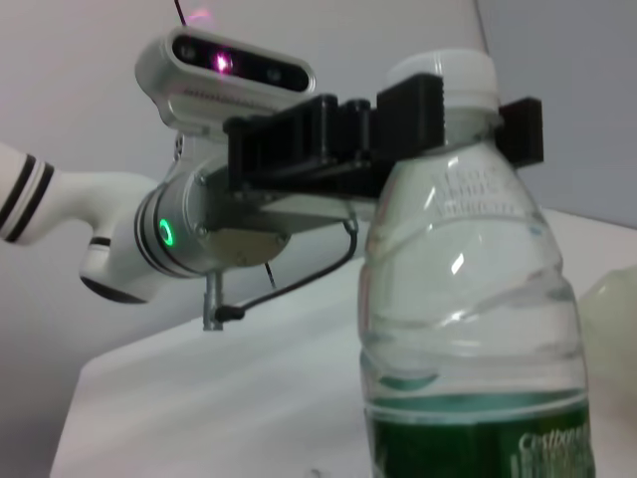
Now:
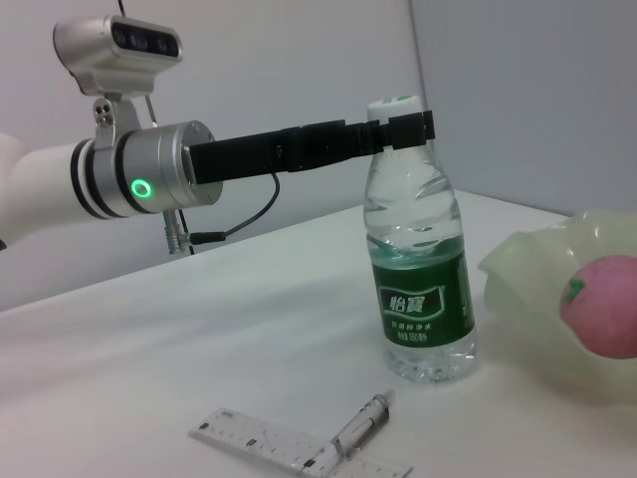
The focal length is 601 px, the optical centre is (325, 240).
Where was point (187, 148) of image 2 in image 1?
moved
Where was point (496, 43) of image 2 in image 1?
[573, 56]
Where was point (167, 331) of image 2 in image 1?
[255, 374]
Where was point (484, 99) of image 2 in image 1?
[564, 113]
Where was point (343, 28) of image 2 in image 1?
[411, 52]
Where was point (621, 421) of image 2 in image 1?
out of view
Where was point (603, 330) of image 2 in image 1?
out of view
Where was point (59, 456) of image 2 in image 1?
out of view
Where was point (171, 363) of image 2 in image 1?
[261, 411]
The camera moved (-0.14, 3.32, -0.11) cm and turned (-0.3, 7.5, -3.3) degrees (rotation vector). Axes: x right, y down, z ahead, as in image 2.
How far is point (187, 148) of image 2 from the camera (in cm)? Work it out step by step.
Match in image 1: it moved, so can't triangulate
Depth by eye: about 35.9 cm
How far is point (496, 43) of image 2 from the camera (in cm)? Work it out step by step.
Match in image 1: (573, 56)
Lens distortion: small
Corrected for the turn = (573, 56) rotated by (0.3, -7.5, 3.3) degrees = (495, 73)
Shift in y = 73 - 43 = 30 px
Pixels from centre = 73 - 240 = -167 px
Depth = (focal length * move down - pixels from centre * move ahead) / shift = (601 * 3.32 - (-167) * (-0.11)) / 30 = (1995.32 - 18.37) / 30 = 1976.95 / 30 = 65.9 cm
